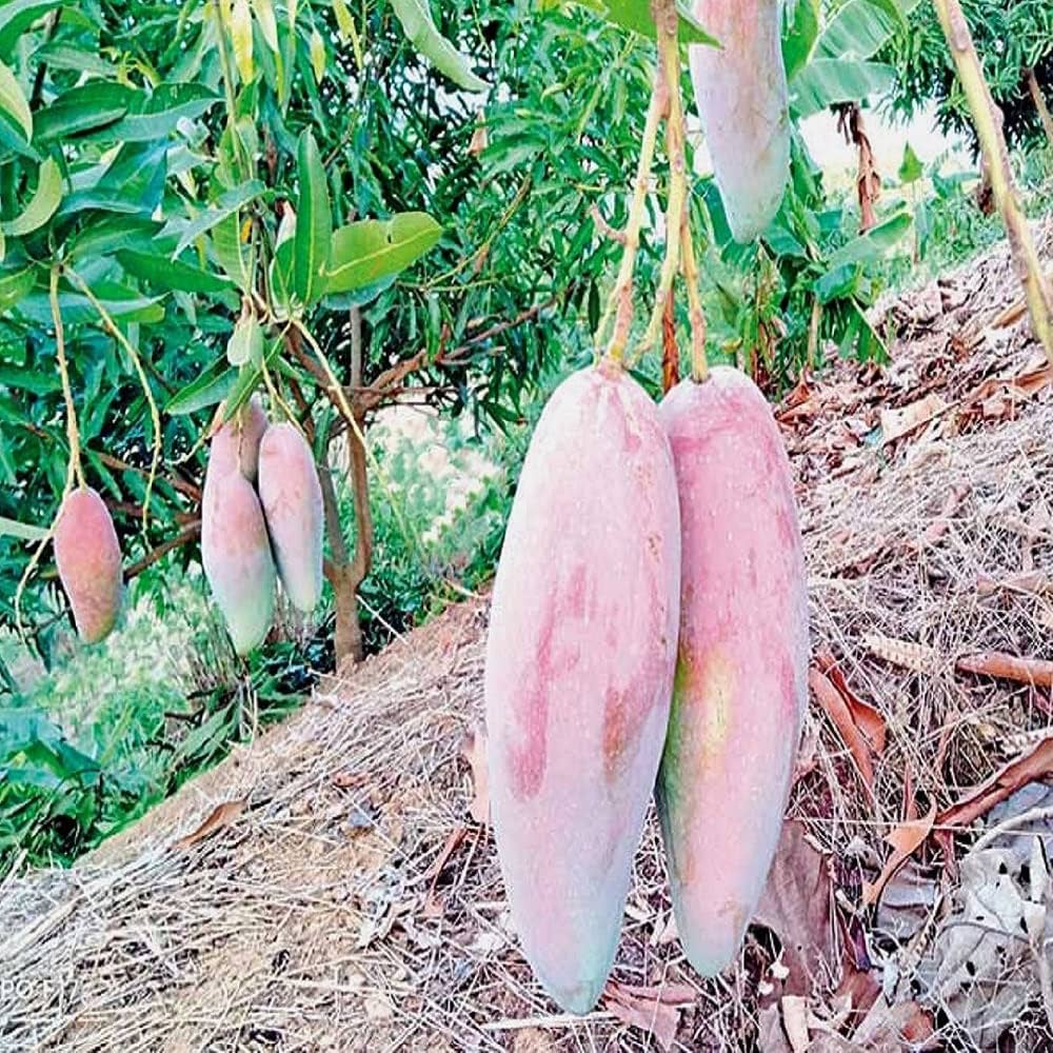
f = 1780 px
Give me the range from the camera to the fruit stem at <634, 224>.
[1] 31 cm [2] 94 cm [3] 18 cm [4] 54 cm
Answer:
4
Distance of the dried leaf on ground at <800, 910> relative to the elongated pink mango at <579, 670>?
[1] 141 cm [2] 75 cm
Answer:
2
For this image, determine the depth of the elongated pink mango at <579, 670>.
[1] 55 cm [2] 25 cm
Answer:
1
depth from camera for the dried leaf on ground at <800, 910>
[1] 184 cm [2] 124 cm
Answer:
2
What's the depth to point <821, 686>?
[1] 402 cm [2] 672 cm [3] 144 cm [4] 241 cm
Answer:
3
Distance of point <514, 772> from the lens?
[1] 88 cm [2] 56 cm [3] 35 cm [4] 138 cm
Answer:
2
